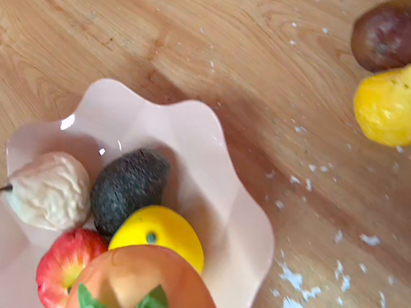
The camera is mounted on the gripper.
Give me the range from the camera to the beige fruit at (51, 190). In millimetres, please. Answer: around 255 millimetres
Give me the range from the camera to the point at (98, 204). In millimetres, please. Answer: around 275 millimetres
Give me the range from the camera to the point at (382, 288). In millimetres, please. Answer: around 288 millimetres
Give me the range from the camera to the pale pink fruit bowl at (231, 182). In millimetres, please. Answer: around 274 millimetres
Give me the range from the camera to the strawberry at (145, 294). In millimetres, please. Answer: around 104 millimetres
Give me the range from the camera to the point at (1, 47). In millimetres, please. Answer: around 420 millimetres
